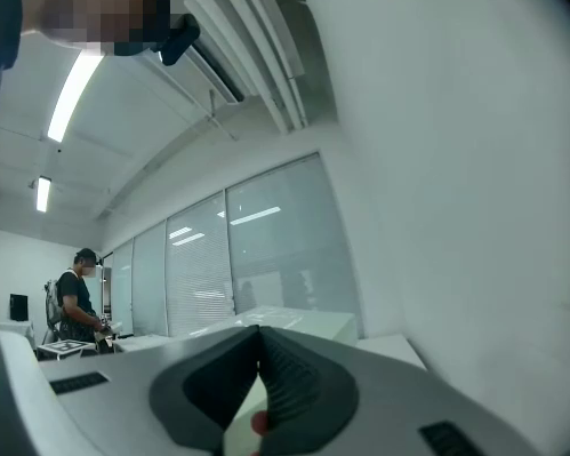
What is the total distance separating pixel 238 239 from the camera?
158.8cm

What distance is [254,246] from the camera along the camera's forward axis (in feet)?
4.964

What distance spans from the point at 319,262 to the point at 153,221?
7.927ft

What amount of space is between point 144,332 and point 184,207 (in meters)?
1.942

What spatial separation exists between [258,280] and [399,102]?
1.456m

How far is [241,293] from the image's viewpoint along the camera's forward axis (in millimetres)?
1433

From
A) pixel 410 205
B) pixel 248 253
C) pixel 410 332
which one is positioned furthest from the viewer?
pixel 248 253

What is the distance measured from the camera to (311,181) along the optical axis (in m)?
1.501

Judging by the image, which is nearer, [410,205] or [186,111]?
[410,205]

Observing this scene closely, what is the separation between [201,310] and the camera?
1524mm

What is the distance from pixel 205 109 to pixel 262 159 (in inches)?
32.79

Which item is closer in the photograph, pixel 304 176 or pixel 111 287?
pixel 304 176

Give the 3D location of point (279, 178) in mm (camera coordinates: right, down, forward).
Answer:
(-49, -466, 1613)

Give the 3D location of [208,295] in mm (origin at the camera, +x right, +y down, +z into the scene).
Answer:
(-757, 676, 1538)

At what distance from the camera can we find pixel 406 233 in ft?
2.915

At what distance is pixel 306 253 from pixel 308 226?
0.213 meters

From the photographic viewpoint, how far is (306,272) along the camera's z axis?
1.311 meters

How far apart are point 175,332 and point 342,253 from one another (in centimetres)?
201.5

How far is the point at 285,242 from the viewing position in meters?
1.431

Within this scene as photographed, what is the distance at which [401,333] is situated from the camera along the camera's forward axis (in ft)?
3.185

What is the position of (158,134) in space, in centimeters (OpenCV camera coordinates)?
(-172.4, -136.1, 188.3)

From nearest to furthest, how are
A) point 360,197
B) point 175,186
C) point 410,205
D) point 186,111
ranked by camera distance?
1. point 410,205
2. point 360,197
3. point 186,111
4. point 175,186

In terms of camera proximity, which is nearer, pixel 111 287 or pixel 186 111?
pixel 186 111
